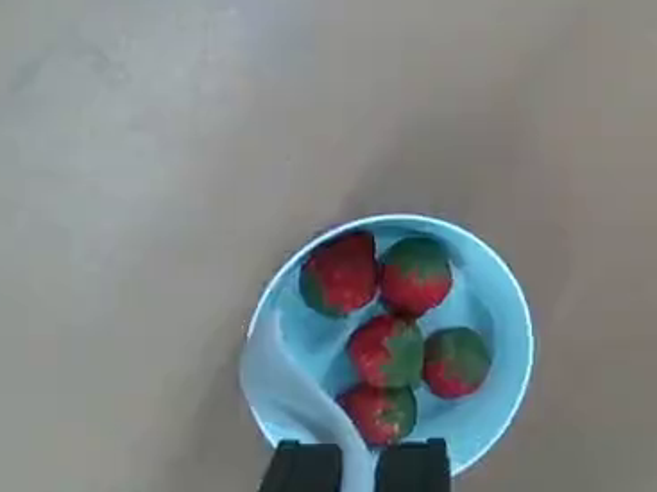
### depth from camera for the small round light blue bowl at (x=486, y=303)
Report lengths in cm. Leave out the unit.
31.2

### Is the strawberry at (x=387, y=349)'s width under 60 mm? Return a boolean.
true

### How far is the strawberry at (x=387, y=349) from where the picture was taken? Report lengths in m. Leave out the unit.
0.284

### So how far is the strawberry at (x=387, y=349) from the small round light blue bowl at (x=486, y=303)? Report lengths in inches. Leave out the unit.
2.1

